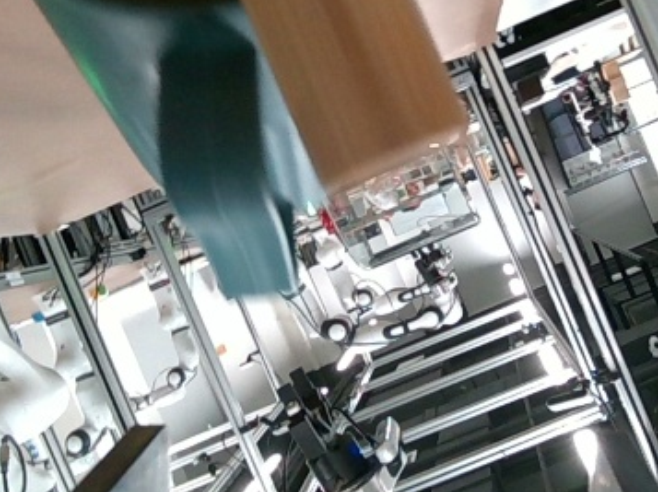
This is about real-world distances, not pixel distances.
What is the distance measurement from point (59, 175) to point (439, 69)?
52.35 inches

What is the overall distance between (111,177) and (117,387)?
0.751 m

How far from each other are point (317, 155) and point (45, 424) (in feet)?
4.052

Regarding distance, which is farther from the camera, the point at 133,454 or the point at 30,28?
the point at 30,28

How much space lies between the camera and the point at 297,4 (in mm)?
99

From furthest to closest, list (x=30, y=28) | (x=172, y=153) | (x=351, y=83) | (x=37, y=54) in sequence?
(x=37, y=54), (x=30, y=28), (x=172, y=153), (x=351, y=83)

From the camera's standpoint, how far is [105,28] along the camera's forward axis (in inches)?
4.96

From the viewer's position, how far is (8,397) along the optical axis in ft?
3.792

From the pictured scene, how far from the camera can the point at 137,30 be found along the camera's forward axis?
124mm

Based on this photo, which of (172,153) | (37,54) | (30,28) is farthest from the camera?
(37,54)

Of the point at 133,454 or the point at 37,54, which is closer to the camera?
the point at 133,454

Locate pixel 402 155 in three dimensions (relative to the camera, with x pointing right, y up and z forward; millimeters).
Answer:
(10, 12, 97)

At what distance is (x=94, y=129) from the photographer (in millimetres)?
1120

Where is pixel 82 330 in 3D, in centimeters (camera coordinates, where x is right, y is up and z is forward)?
(-63.5, -21.7, 198.4)

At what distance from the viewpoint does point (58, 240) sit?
6.295 ft

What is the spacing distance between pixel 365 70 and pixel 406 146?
12 millimetres

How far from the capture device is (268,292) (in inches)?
6.46

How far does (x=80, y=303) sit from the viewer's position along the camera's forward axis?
6.462 ft

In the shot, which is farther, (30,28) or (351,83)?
(30,28)

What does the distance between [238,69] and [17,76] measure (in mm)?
766

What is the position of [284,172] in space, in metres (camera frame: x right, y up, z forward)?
(-0.008, 0.014, 0.138)

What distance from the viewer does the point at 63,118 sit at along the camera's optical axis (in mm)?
1014
